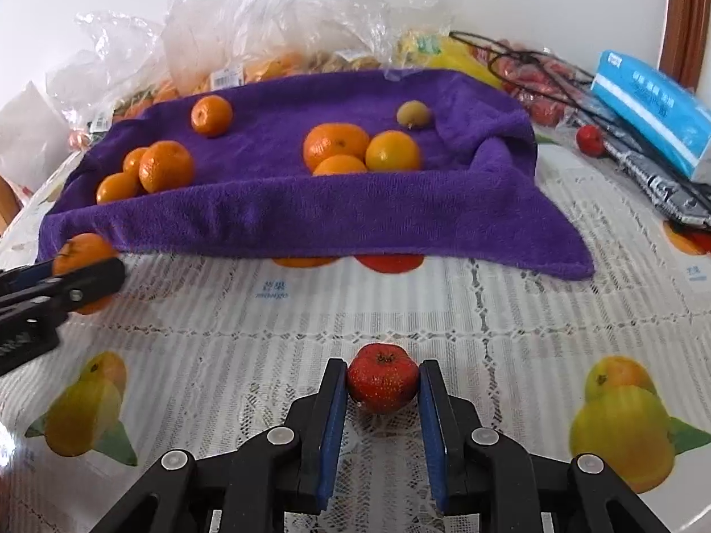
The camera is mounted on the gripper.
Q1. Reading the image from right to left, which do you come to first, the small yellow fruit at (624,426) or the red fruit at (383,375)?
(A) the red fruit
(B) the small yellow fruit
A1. B

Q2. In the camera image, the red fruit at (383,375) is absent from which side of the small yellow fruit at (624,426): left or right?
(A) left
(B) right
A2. B

